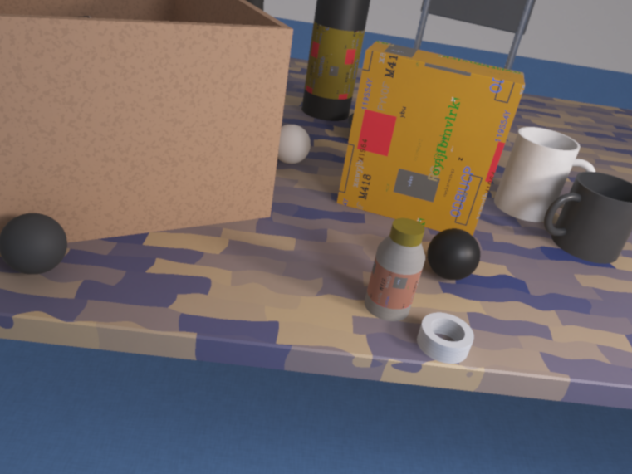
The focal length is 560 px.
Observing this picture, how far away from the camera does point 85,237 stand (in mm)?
581

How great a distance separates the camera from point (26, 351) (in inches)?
50.15

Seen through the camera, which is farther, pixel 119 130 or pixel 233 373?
pixel 233 373

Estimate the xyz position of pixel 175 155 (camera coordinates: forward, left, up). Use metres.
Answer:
(0.580, 0.145, 0.084)

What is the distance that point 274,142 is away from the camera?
2.056ft

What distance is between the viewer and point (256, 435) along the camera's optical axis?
46.21 inches

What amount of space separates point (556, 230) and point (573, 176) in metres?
0.285

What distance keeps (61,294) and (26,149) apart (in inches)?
5.31

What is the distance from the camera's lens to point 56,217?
555 millimetres

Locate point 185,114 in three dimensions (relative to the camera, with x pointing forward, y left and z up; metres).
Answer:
(0.561, 0.130, 0.122)

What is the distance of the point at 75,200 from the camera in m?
0.555

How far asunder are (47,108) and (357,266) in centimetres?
34.0

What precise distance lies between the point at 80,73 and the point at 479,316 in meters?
0.443

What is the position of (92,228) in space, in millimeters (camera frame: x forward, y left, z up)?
(580, 230, 9)

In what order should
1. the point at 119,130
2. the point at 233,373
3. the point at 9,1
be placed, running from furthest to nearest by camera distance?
the point at 233,373
the point at 9,1
the point at 119,130

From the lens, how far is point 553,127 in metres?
1.163

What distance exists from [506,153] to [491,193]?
190mm

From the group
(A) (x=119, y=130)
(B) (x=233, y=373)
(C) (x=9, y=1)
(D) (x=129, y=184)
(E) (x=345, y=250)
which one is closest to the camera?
(A) (x=119, y=130)

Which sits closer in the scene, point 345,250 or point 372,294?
point 372,294

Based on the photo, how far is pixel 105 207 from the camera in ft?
1.885

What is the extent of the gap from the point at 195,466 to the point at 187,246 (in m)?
0.663

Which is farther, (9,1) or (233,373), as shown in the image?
(233,373)

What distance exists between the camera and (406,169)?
26.99 inches
